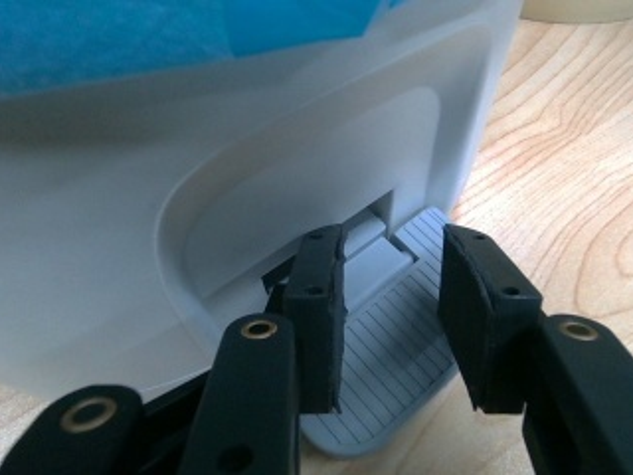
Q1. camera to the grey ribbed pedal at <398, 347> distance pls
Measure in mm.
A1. 96 millimeters from the camera.

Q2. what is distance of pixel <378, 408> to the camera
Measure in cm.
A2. 9.0 centimeters or so.

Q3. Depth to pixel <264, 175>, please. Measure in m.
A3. The depth is 0.070 meters.

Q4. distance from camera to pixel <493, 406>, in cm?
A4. That's 7.3 centimeters.

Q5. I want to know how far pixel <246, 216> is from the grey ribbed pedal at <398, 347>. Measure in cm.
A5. My estimate is 4.7 centimeters.

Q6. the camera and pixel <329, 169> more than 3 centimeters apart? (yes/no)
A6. yes

